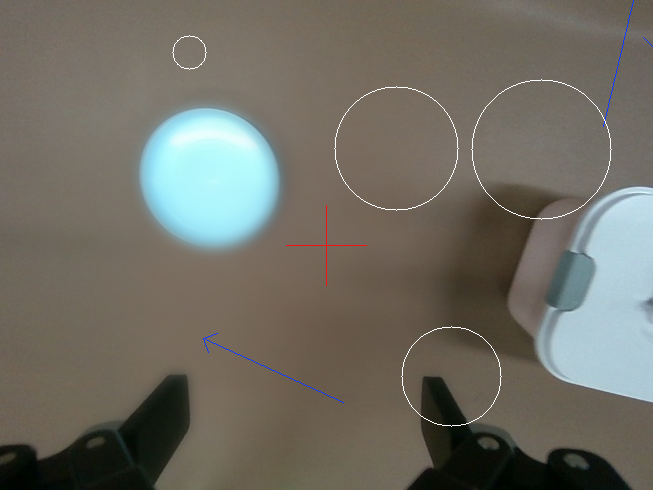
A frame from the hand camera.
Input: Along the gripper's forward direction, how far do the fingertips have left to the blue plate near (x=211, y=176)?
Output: approx. 39.5 cm
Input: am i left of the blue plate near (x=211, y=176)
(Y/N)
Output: N
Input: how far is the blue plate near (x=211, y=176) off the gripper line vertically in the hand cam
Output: up: 12.8 cm
